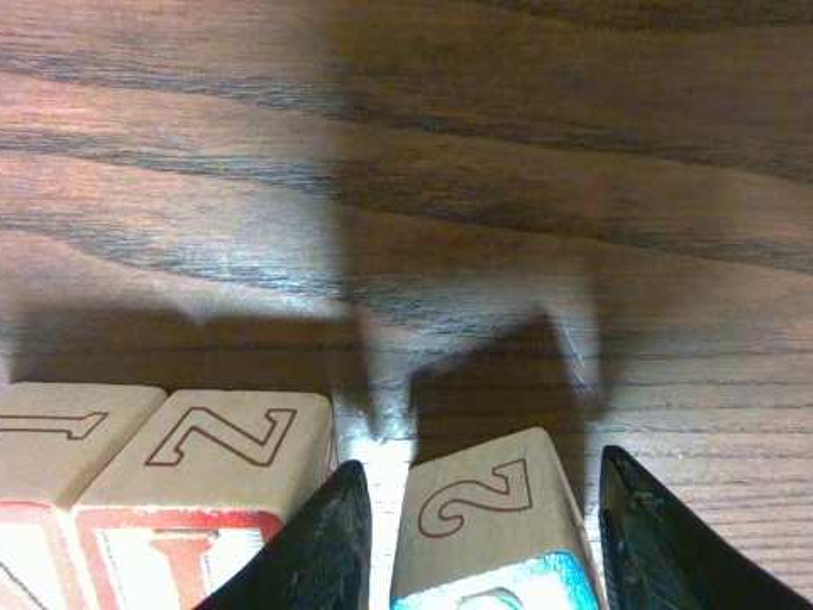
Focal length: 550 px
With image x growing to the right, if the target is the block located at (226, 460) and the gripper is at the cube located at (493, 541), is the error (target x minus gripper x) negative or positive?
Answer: negative
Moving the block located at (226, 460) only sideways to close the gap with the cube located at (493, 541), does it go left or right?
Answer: right
